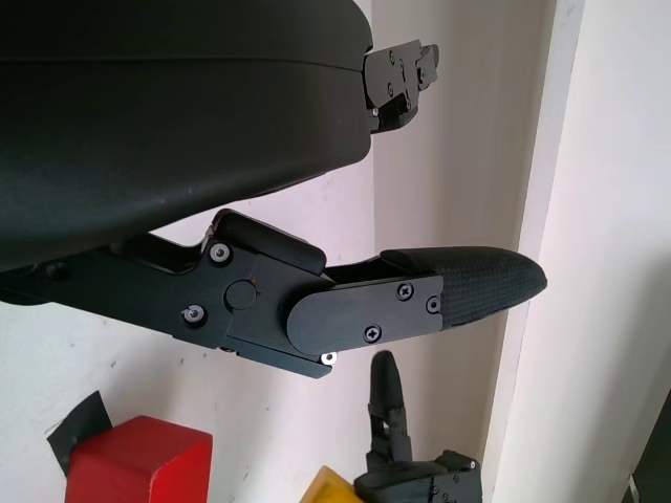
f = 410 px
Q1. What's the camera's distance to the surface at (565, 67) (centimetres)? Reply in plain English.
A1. The surface at (565, 67) lies at roughly 44.8 cm from the camera.

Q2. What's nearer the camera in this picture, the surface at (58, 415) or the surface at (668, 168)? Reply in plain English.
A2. Measured from the camera, the closer of the surface at (58, 415) and the surface at (668, 168) is the surface at (58, 415).

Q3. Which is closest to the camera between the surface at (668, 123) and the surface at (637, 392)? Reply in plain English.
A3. Of the surface at (637, 392) and the surface at (668, 123), the one nearer the lens is the surface at (668, 123).

